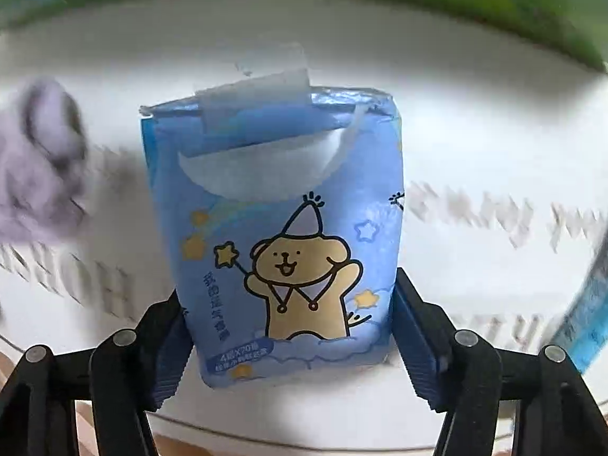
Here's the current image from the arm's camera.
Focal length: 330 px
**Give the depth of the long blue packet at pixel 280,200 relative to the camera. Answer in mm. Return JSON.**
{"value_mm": 72}

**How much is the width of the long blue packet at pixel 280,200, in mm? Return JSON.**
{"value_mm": 57}

